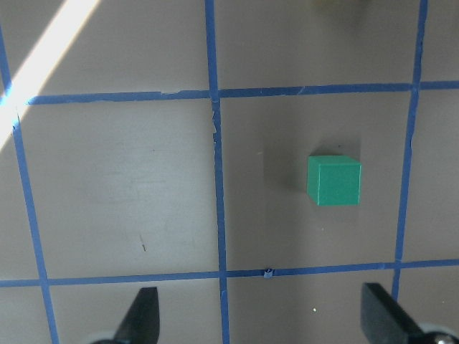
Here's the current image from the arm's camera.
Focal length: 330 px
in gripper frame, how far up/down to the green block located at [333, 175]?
Up: 3.1cm.
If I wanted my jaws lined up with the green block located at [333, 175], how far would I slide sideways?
Right: 10.6cm.
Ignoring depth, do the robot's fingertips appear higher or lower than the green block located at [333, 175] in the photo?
Lower.
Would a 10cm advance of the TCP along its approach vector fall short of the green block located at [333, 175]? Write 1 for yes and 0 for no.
1
